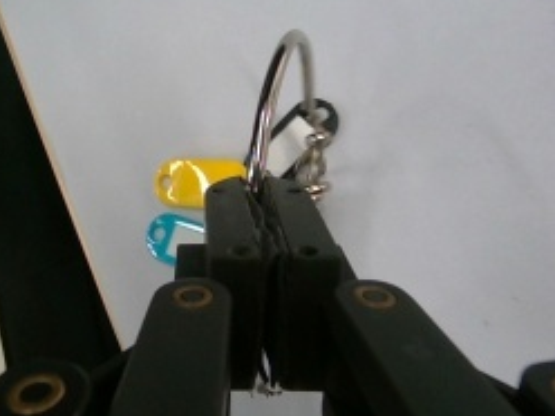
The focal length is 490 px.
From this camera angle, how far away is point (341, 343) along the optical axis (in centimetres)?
7.0

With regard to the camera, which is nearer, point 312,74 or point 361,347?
point 361,347

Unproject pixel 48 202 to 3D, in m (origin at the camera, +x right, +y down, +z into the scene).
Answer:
(-0.157, -0.004, 0.316)

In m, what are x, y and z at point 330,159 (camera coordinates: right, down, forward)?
(0.021, -0.021, 0.210)

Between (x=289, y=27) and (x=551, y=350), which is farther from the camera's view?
(x=289, y=27)

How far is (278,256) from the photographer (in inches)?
3.43

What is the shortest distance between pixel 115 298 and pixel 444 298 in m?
0.142

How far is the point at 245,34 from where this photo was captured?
0.227 meters

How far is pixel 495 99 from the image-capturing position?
202mm

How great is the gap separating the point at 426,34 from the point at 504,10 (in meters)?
0.030

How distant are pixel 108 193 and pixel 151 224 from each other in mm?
33

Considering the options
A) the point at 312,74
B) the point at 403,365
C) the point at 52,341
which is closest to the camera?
the point at 403,365

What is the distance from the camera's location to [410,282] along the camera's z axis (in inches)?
7.86

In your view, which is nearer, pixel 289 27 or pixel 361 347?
pixel 361 347

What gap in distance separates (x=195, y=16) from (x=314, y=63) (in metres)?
0.065

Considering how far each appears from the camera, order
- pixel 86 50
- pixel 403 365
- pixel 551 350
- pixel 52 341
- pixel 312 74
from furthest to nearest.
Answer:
1. pixel 52 341
2. pixel 86 50
3. pixel 312 74
4. pixel 551 350
5. pixel 403 365

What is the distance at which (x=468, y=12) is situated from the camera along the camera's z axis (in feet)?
0.683

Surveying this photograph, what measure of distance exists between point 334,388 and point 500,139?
0.154m

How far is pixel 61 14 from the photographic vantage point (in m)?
0.249

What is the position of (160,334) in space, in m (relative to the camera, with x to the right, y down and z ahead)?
(-0.015, 0.016, 0.062)

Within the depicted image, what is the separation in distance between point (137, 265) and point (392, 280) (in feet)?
0.368

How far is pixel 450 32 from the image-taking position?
20.8 cm

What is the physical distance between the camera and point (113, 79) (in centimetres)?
23.8
